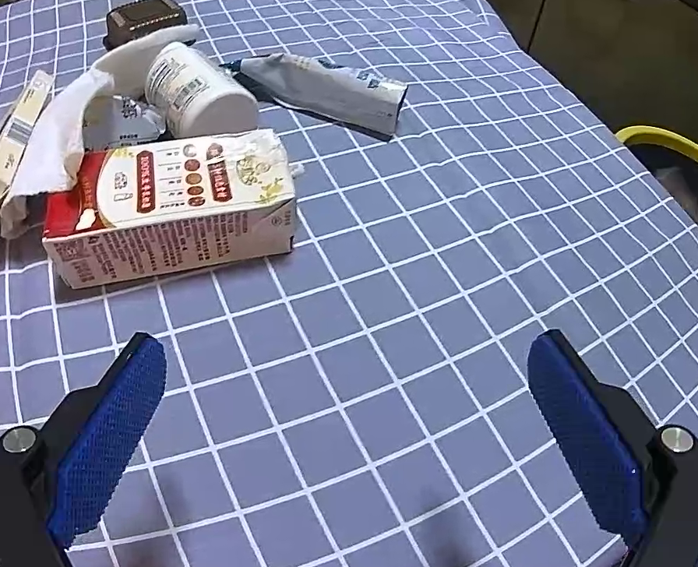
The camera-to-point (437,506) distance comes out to 16.9cm.
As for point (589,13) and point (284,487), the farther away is point (589,13).
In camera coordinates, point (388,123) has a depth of 27.8cm.
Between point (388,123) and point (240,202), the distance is 12.2cm.
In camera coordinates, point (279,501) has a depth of 16.4cm.
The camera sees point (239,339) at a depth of 20.0cm.
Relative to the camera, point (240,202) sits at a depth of 20.0cm.
